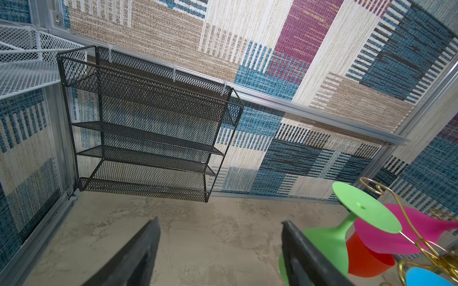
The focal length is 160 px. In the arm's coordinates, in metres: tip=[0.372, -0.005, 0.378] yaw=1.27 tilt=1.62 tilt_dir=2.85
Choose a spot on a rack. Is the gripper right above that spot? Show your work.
Rack: at (143, 112)
Spot straight below the gripper: below the image
Gap right in the image ≈ -0.203 m
Gap up in the image ≈ 0.384 m
Image right, in the arm's axes = (cos(yaw), sin(yaw)) = (cos(1.27), sin(1.27)) = (0.296, 0.955)
Image up, in the arm's axes = (-sin(yaw), cos(yaw)) = (-0.955, 0.296)
Move = gap right · image right + gap up · image up = -0.203 · (0.296, 0.955) + 0.384 · (-0.955, 0.296) = (-0.427, -0.080) m
Target = tip + move = (0.372, -0.005) + (-0.427, -0.080) = (-0.055, -0.085) m
Distance to move = √((-0.427)² + (-0.080)²) = 0.434 m
Lined up (within 0.02 m)? 0.434 ≥ 0.02, so no
